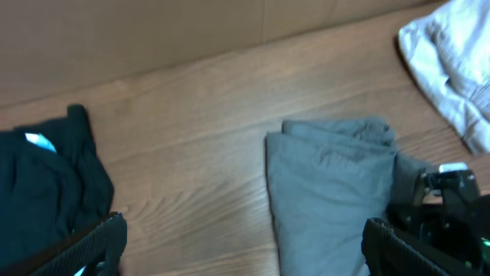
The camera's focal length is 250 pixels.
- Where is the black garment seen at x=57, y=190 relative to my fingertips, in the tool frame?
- 31.5 cm left; 18.6 cm down; 25.8 cm forward
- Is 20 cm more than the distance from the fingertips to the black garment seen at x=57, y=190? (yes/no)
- No
